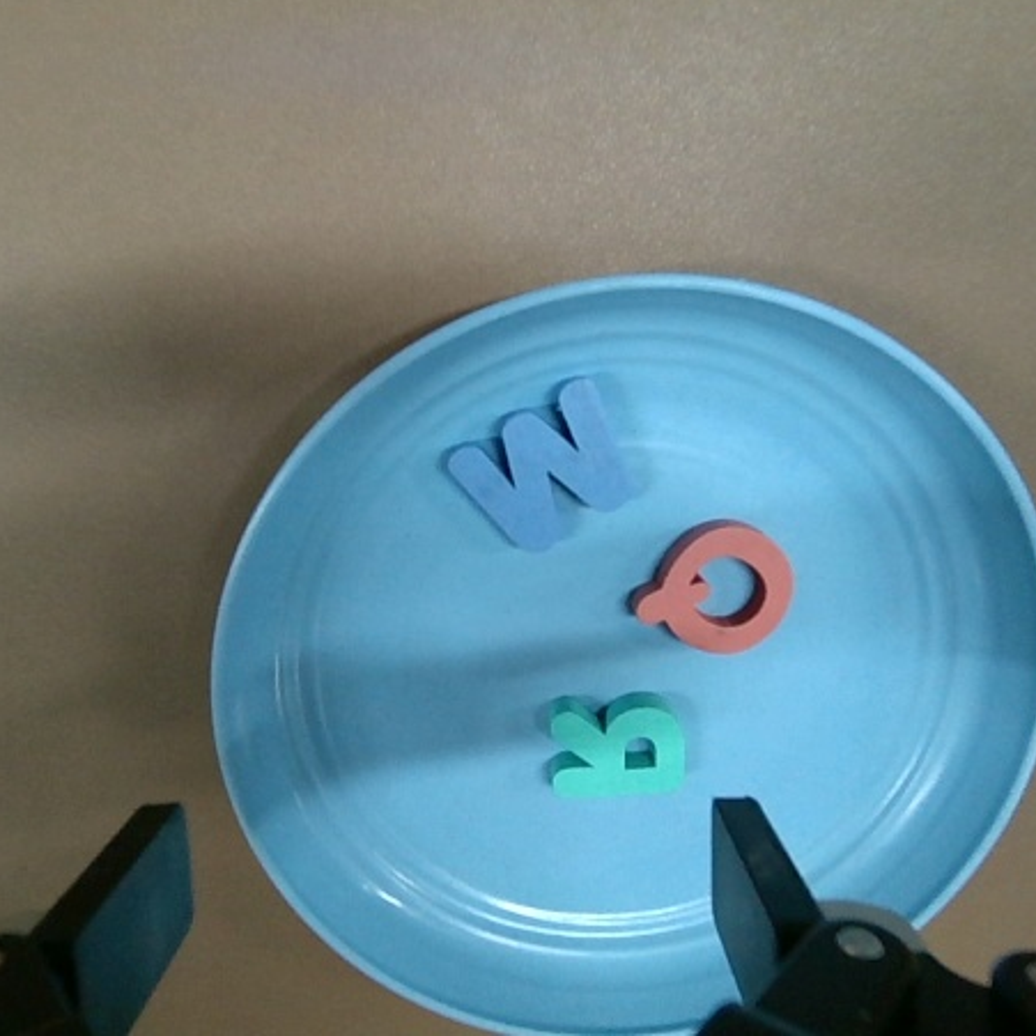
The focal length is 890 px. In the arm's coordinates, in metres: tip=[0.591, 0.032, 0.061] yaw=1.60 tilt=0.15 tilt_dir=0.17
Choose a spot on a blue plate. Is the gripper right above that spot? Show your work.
Blue plate: pixel (396, 646)
Going straight down, the gripper lands at: (459, 663)
Offset right in the image ≈ -0.016 m
Offset up in the image ≈ 0.005 m
Image right, in the arm's axes = (cos(yaw), sin(yaw)) = (cos(1.60), sin(1.60)) = (-0.029, 1.000)
Image up, in the arm's axes = (-sin(yaw), cos(yaw)) = (-1.000, -0.029)
Move = offset right × image right + offset up × image up = -0.016 × (-0.029, 1.000) + 0.005 × (-1.000, -0.029) = (-0.005, -0.016) m
Goal = tip + move = (0.591, 0.032) + (-0.005, -0.016) = (0.586, 0.016) m
Length of the move = √((-0.005)² + (-0.016)²) = 0.017 m
Lined up (within 0.02 m)? 0.017 < 0.02, so yes
